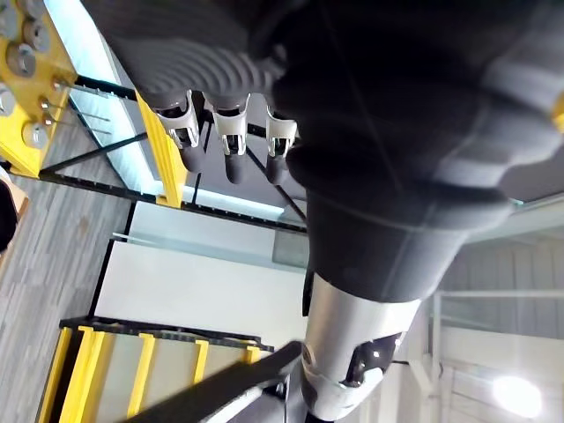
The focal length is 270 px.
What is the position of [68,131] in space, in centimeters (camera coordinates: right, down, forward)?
(-106.6, -43.6, 129.9)

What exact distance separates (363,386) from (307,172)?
0.09m

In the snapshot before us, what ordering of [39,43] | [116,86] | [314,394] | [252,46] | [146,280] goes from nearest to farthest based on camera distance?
[252,46]
[314,394]
[39,43]
[116,86]
[146,280]

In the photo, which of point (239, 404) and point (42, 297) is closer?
point (239, 404)

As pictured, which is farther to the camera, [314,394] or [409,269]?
[314,394]

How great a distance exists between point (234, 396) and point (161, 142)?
2.547ft

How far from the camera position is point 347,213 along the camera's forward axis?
2.81 inches

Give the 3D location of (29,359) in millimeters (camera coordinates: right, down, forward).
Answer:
(-1382, 738, 1418)

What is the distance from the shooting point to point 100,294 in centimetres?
208.5

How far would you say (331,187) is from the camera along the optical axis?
2.72 inches

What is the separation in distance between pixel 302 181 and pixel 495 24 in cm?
5.0

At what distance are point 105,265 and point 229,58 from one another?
2556 millimetres

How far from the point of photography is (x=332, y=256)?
0.08 metres

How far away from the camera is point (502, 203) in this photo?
65mm

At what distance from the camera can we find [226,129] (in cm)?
16.1

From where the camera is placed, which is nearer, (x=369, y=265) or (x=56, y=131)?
(x=369, y=265)

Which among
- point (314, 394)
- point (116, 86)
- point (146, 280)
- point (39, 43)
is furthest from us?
point (146, 280)

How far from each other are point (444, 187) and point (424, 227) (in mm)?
11

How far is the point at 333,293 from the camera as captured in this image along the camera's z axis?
91 millimetres

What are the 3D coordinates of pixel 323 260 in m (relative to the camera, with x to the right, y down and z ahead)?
(0.012, 0.013, 0.087)

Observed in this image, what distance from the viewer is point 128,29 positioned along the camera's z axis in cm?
6.5

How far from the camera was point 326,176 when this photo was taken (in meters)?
0.07

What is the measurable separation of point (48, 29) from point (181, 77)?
111.7 centimetres
